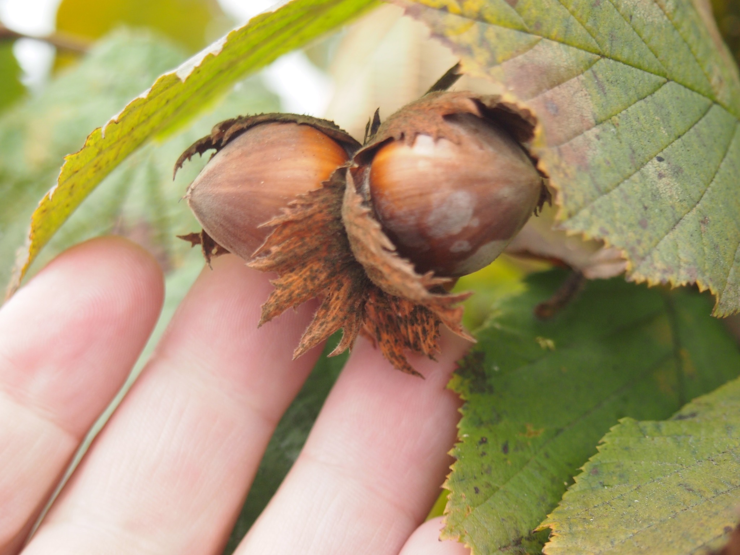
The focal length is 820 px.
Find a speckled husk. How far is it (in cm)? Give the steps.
Position in the image: (357, 247)
Edges: (336, 353), (411, 105)
Apparent span = sqrt((411 - 336)^2 + (353 - 105)^2) = 259 px
True span ≈ 2.7 cm
Distance from the camera = focal length * true span / apparent span = 820 * 2.7 / 259 = 8.5 cm
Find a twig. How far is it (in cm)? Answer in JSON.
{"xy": [561, 296], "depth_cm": 11.4}
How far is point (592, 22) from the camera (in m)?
0.081
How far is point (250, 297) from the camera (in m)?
0.115
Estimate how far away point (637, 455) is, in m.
0.094
